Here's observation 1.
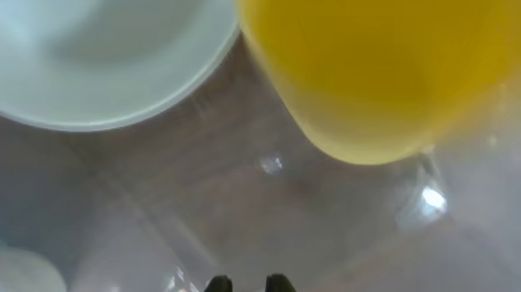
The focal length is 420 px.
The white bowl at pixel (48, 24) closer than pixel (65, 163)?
Yes
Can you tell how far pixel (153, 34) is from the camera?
Approximately 17.3 cm
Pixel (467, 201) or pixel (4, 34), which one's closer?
Pixel (4, 34)
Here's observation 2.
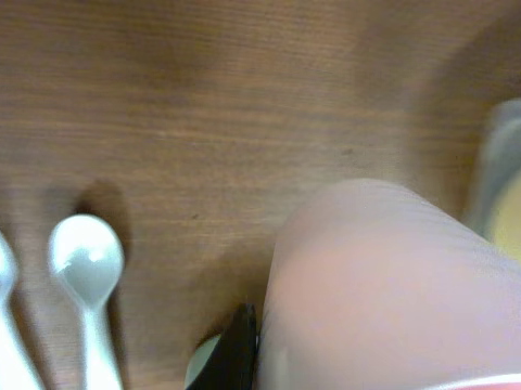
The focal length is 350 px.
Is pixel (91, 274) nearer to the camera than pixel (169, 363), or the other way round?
Pixel (91, 274)
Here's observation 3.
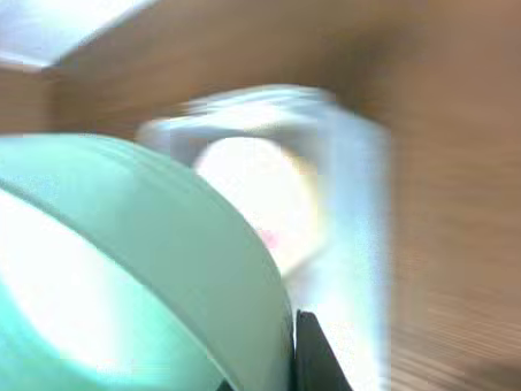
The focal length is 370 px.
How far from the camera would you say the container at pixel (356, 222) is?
Approximately 27.5 cm
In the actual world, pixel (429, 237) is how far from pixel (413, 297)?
Approximately 4.5 cm
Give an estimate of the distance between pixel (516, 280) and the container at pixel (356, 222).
Approximately 10.6 cm
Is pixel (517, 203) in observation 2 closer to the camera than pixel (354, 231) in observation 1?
Yes
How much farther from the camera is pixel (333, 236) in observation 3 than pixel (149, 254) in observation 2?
6.7 cm
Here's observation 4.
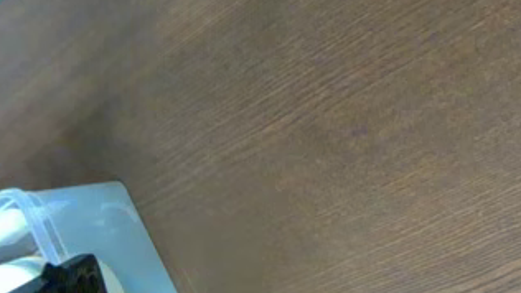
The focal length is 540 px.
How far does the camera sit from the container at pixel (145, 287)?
Approximately 44.5 cm
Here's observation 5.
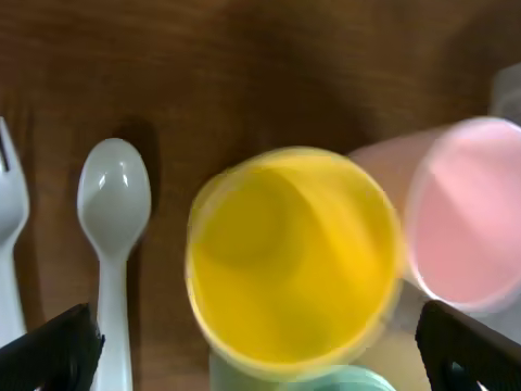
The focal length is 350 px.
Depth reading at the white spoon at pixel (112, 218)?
Approximately 17.0 cm
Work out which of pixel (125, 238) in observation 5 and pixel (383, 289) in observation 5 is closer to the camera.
Pixel (383, 289) in observation 5
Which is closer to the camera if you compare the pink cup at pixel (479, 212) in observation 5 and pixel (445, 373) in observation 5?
Pixel (445, 373) in observation 5
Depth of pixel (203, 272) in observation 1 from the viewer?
Approximately 24.6 cm
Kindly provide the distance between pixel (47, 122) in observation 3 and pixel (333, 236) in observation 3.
Approximately 84.4 cm
